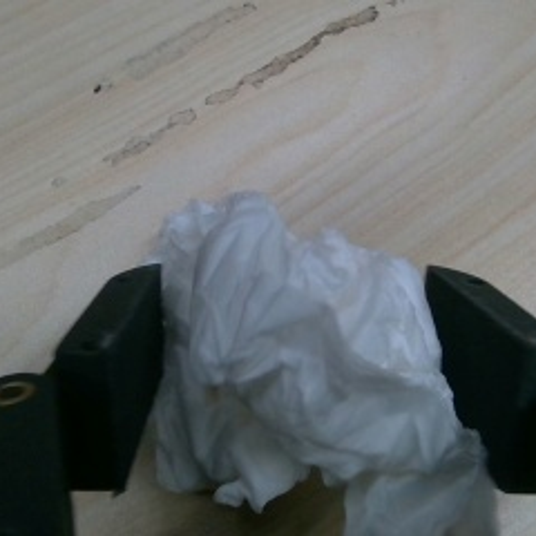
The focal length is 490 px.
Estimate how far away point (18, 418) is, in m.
0.060
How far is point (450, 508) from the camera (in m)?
0.075
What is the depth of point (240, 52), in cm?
14.6
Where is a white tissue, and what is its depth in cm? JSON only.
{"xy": [304, 385], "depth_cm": 7.3}
